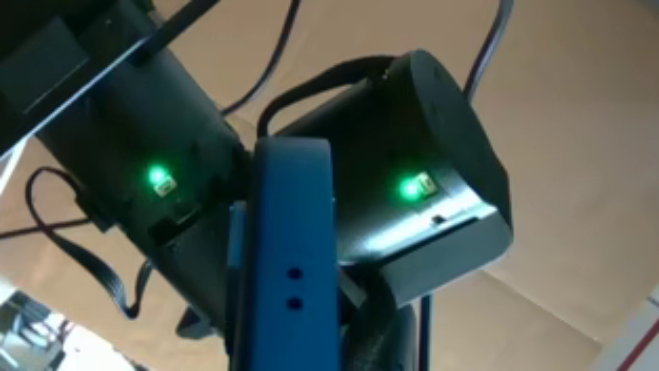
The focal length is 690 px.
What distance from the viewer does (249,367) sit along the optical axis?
0.077 meters

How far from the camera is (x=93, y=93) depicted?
0.219 m

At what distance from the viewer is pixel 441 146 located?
21.0 cm

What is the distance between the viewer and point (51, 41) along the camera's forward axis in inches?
7.71

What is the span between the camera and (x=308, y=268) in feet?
0.295

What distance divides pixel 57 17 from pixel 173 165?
6.1 cm

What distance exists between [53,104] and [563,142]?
870mm

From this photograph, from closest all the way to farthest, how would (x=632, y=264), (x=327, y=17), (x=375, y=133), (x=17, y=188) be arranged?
(x=375, y=133), (x=17, y=188), (x=327, y=17), (x=632, y=264)

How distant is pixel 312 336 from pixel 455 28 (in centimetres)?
90.5

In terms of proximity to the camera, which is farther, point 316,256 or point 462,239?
point 462,239

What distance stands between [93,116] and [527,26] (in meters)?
0.814

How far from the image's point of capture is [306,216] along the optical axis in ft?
0.321

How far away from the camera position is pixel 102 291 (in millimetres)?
1017

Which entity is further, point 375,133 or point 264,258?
point 375,133

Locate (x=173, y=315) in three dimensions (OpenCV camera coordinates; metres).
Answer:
(-0.238, 0.197, 1.017)

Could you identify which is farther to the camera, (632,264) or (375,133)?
(632,264)

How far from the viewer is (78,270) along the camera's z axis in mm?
1017

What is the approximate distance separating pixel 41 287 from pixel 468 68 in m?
0.713

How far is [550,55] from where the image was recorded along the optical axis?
0.948 metres

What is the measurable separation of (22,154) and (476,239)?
0.485m

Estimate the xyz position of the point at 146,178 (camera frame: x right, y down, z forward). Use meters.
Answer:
(-0.063, -0.003, 0.229)

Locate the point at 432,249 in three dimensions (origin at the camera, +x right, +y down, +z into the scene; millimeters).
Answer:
(33, 21, 230)

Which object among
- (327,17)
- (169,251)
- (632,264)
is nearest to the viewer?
(169,251)
